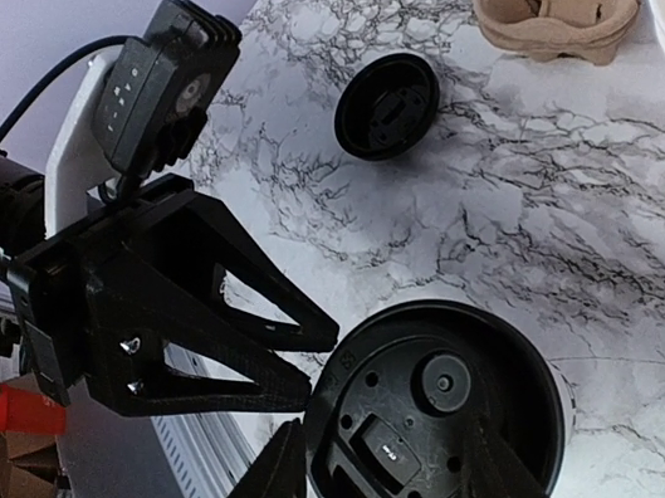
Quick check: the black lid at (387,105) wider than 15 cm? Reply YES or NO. NO.
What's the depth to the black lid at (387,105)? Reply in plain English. Estimated at 33.5 cm.
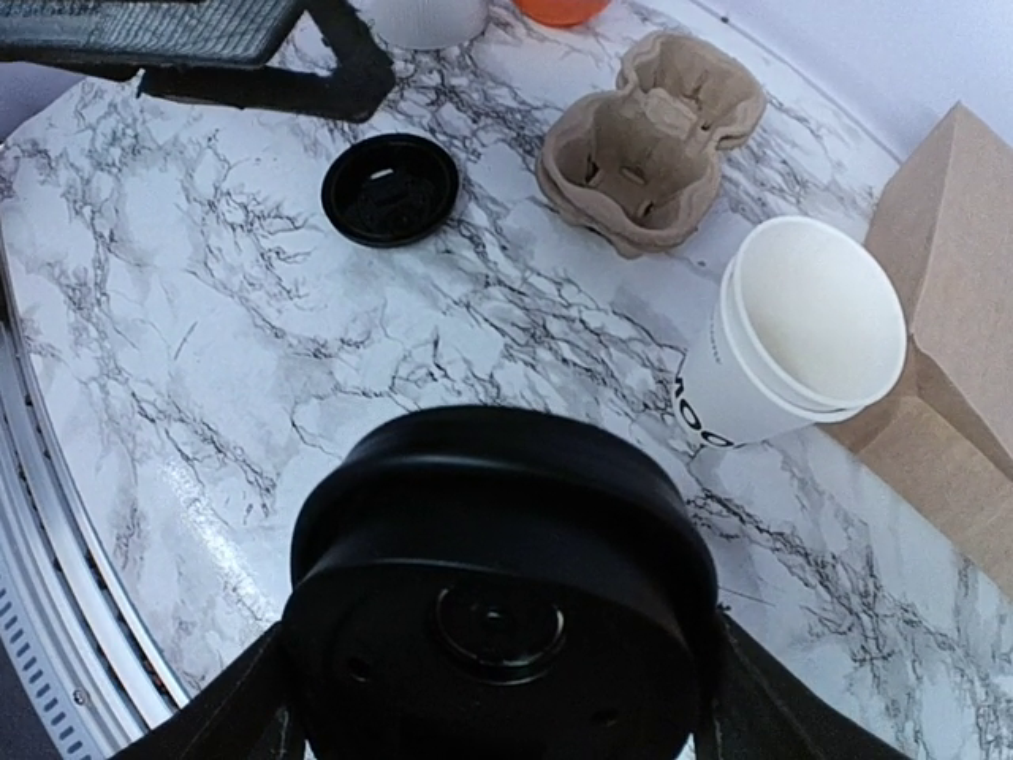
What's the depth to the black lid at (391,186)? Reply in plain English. Estimated at 35.6 cm.
